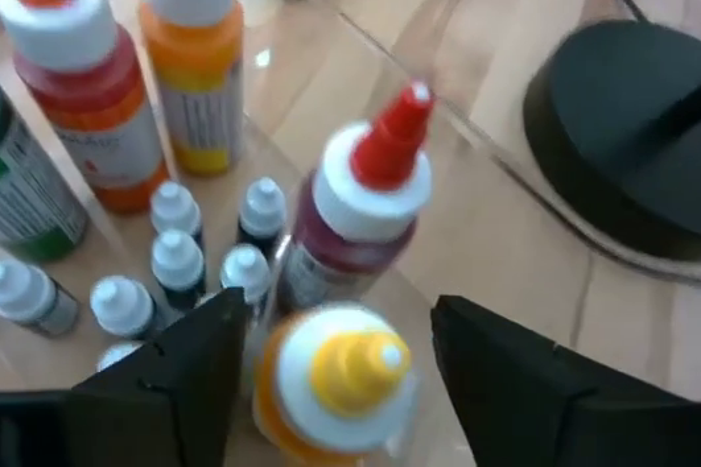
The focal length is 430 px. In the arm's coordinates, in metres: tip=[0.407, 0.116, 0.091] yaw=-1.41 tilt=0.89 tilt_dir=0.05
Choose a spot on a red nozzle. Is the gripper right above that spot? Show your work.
Red nozzle: pixel (386, 153)
Where the gripper would land: (304, 374)
Offset right in the image ~ 0.002 m
Offset up in the image ~ 0.021 m
Image right, in the arm's axes = (cos(yaw), sin(yaw)) = (cos(-1.41), sin(-1.41)) = (0.160, -0.987)
Image up, in the arm's axes = (-sin(yaw), cos(yaw)) = (0.987, 0.160)
Move = offset right * image right + offset up * image up = 0.002 * (0.160, -0.987) + 0.021 * (0.987, 0.160) = (0.021, 0.001) m
Goal = tip + move = (0.407, 0.116) + (0.021, 0.001) = (0.428, 0.117) m
Distance to move = sqrt(0.021**2 + 0.001**2) = 0.021 m
Lined up (within 0.02 m)? 0.021 >= 0.02, so no
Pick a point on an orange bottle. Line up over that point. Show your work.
Orange bottle: pixel (196, 78)
Where the gripper would land: (304, 374)
Offset right in the image ~ -0.047 m
Offset up in the image ~ 0.083 m
Image right, in the arm's axes = (cos(yaw), sin(yaw)) = (cos(-1.41), sin(-1.41)) = (0.160, -0.987)
Image up, in the arm's axes = (-sin(yaw), cos(yaw)) = (0.987, 0.160)
Move = offset right * image right + offset up * image up = -0.047 * (0.160, -0.987) + 0.083 * (0.987, 0.160) = (0.074, 0.060) m
Goal = tip + move = (0.407, 0.116) + (0.074, 0.060) = (0.481, 0.176) m
Distance to move = sqrt(0.074**2 + 0.060**2) = 0.095 m
Lined up to begin with (within 0.02 m)? 0.095 >= 0.02, so no
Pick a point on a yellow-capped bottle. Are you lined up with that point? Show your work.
Yellow-capped bottle: pixel (333, 379)
Where the gripper would land: (304, 374)
Offset right in the image ~ -0.009 m (measured in the arm's xy plane; from this camera angle, the point appears right of the landing spot)
Offset up in the image ~ -0.023 m
Image right, in the arm's axes = (cos(yaw), sin(yaw)) = (cos(-1.41), sin(-1.41)) = (0.160, -0.987)
Image up, in the arm's axes = (-sin(yaw), cos(yaw)) = (0.987, 0.160)
Move = offset right * image right + offset up * image up = -0.009 * (0.160, -0.987) + (-0.023) * (0.987, 0.160) = (-0.024, 0.005) m
Goal = tip + move = (0.407, 0.116) + (-0.024, 0.005) = (0.383, 0.121) m
Distance to move = sqrt((-0.024)**2 + 0.005**2) = 0.025 m
Lined up (within 0.02 m)? 0.025 >= 0.02, so no
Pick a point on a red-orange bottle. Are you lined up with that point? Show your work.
Red-orange bottle: pixel (89, 104)
Where the gripper would land: (304, 374)
Offset right in the image ~ -0.076 m
Offset up in the image ~ 0.060 m
Image right, in the arm's axes = (cos(yaw), sin(yaw)) = (cos(-1.41), sin(-1.41)) = (0.160, -0.987)
Image up, in the arm's axes = (-sin(yaw), cos(yaw)) = (0.987, 0.160)
Move = offset right * image right + offset up * image up = -0.076 * (0.160, -0.987) + 0.060 * (0.987, 0.160) = (0.047, 0.085) m
Goal = tip + move = (0.407, 0.116) + (0.047, 0.085) = (0.454, 0.201) m
Distance to move = sqrt(0.047**2 + 0.085**2) = 0.097 m
Lined up (within 0.02 m)? 0.097 >= 0.02, so no
